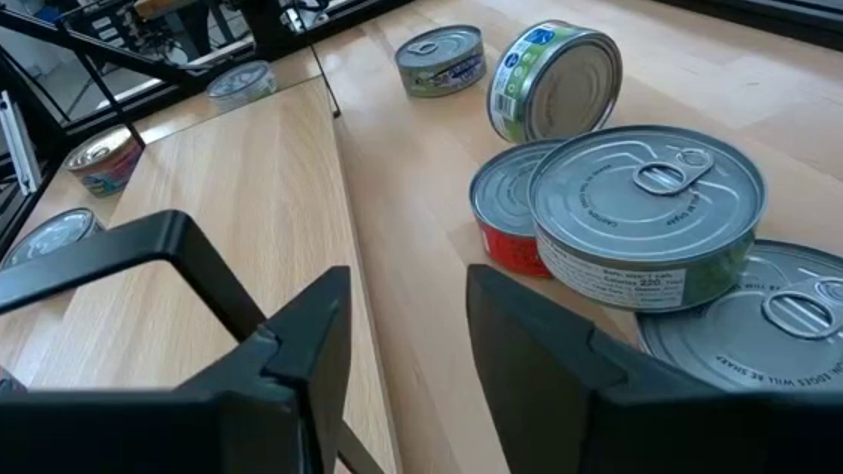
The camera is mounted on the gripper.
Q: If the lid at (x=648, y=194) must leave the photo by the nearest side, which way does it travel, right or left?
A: right
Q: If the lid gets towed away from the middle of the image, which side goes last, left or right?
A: left
